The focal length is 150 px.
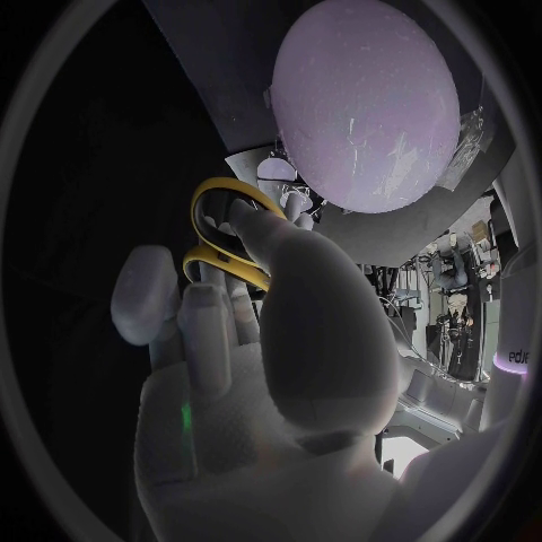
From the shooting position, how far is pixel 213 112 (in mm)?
191

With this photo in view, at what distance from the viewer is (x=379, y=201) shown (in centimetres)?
9.8

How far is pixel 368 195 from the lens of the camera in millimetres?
97

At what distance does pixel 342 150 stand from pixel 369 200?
0.04m

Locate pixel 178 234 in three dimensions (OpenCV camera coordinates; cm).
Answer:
(-31.8, -10.3, 48.9)

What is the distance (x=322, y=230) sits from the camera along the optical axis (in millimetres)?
475

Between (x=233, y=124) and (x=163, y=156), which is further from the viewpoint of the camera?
(x=163, y=156)

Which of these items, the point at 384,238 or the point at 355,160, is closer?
the point at 355,160

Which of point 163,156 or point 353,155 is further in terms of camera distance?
point 163,156

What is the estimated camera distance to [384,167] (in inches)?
2.84

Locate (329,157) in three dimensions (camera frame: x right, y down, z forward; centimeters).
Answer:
(4.4, -6.4, 9.1)

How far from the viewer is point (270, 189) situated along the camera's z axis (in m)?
0.34

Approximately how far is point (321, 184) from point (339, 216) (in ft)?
1.06

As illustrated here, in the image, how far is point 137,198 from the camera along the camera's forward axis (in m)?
0.32

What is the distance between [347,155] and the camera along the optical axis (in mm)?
81

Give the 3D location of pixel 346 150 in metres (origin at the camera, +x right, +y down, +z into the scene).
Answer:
(0.051, -0.062, 0.079)

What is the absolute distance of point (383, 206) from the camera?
0.10 m

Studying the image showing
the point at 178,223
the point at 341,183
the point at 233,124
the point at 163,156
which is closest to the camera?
the point at 341,183

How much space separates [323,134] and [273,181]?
0.824ft

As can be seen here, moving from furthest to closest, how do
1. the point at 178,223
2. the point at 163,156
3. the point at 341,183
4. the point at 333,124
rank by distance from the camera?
the point at 178,223, the point at 163,156, the point at 341,183, the point at 333,124

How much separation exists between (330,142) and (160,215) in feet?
1.69

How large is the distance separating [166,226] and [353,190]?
0.53 metres

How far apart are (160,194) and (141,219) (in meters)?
0.10
